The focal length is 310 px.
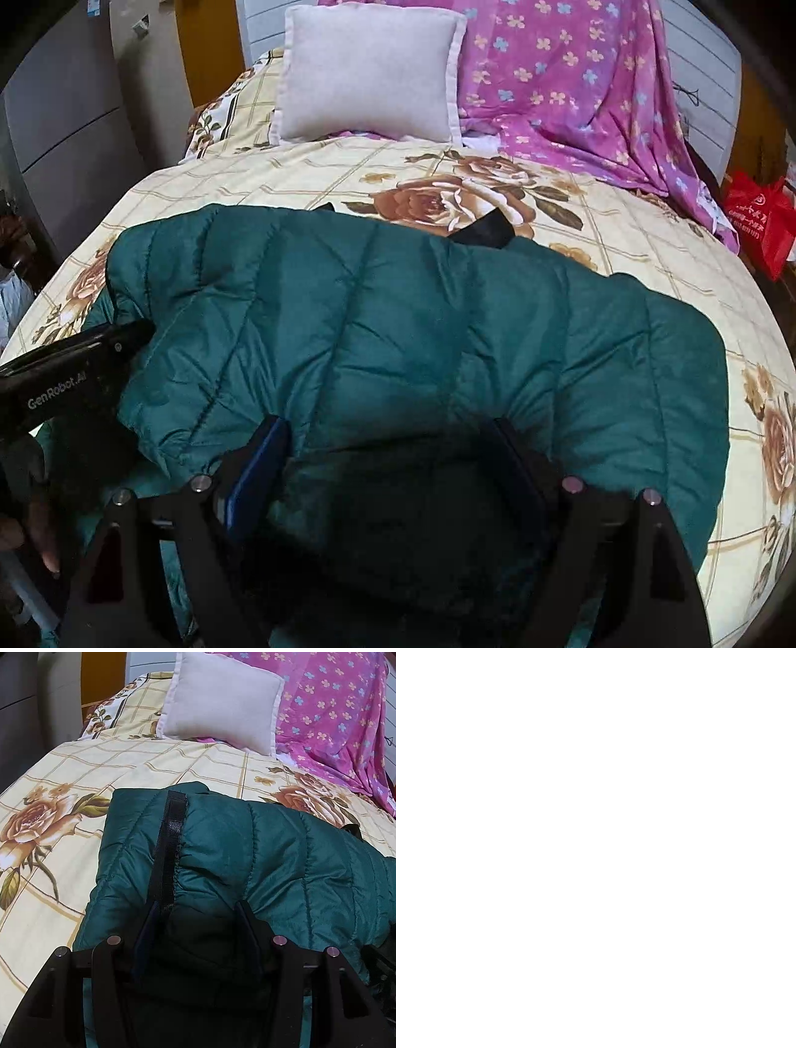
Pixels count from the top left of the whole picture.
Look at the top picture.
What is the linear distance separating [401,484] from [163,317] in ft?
0.518

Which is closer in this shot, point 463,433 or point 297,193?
point 463,433

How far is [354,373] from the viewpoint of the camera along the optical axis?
0.113m

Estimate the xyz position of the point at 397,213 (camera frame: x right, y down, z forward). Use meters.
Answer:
(0.013, -0.127, 0.288)

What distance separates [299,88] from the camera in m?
0.463

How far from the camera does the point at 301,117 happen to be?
50.6 cm

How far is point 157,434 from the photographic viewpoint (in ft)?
0.338

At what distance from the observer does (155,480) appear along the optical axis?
10.7cm

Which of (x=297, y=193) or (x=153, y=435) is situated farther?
(x=297, y=193)

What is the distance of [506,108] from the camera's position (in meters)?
0.555

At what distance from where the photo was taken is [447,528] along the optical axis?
3.49 inches

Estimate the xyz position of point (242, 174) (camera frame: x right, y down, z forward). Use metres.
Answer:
(-0.234, -0.273, 0.409)

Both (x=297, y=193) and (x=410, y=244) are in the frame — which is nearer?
(x=410, y=244)

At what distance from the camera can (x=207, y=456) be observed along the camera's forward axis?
102 millimetres

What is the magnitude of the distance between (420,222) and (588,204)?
25.6 cm

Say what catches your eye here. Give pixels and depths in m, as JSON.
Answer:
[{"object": "jacket", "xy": [398, 309], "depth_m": 0.119}]

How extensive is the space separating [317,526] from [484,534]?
0.059 metres

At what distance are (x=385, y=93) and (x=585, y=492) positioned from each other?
0.669 metres
